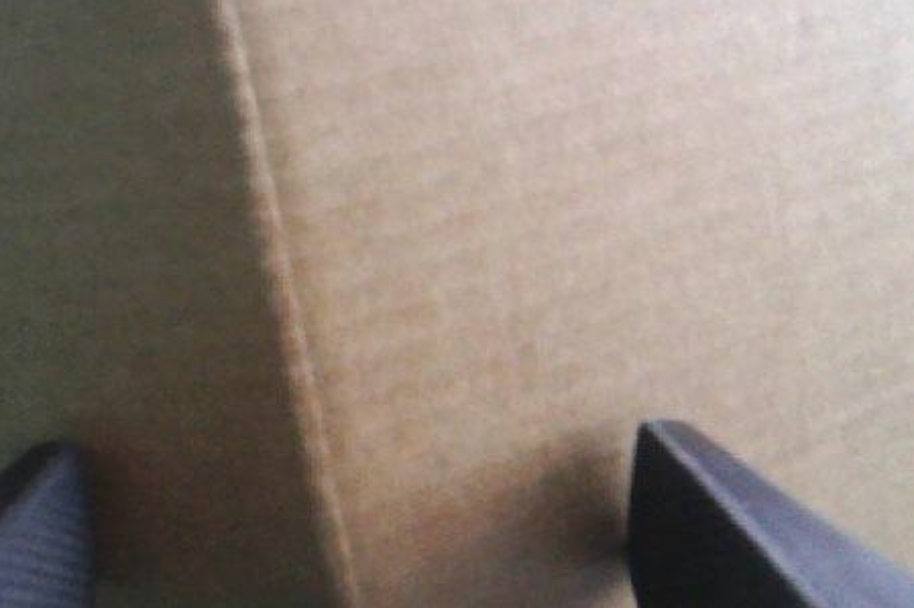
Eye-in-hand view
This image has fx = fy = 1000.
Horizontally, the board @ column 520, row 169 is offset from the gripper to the right.
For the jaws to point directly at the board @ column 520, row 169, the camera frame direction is up.
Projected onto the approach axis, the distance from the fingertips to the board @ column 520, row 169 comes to 0.8 cm.
